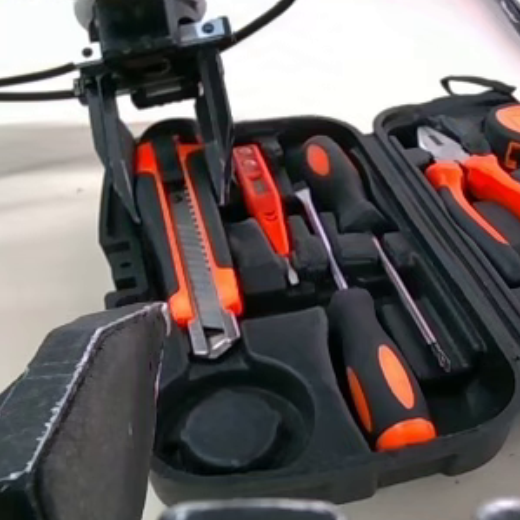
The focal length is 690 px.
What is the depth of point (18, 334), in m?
0.295
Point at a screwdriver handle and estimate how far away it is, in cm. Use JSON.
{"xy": [392, 413], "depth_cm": 23.8}
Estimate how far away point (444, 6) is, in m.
0.696
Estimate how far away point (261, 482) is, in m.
0.210
